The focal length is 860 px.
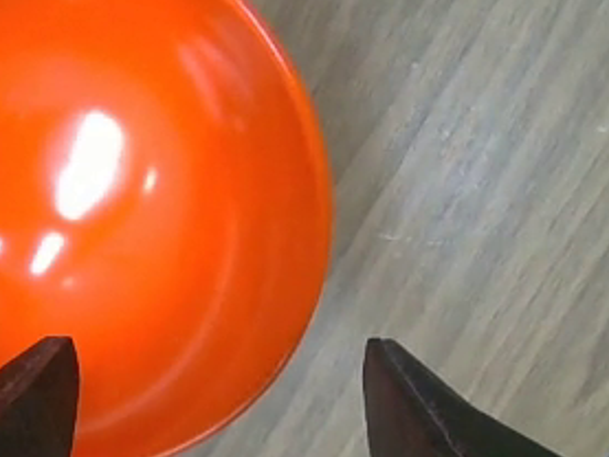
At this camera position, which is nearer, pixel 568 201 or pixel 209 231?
pixel 209 231

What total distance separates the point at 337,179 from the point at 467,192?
0.104 feet

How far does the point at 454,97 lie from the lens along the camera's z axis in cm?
20.6

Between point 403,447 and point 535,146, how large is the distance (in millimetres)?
117

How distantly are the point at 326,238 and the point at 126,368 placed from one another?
0.200 ft

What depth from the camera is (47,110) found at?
0.191m

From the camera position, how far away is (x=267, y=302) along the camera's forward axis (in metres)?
0.174

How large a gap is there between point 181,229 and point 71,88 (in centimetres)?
4.0

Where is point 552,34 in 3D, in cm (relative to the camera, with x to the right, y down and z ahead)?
(5.7, -4.4, 20.1)

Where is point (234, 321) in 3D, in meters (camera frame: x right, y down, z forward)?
(-0.015, 0.020, 0.181)

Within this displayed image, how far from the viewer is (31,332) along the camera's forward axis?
0.197 m

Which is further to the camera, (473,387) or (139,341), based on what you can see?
(473,387)

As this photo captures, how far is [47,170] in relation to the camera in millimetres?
195

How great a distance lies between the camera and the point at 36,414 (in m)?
0.118

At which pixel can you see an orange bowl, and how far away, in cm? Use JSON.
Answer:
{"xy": [29, 172], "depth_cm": 19.5}

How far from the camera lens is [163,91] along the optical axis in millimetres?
188

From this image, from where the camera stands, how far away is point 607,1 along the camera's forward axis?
0.199 metres
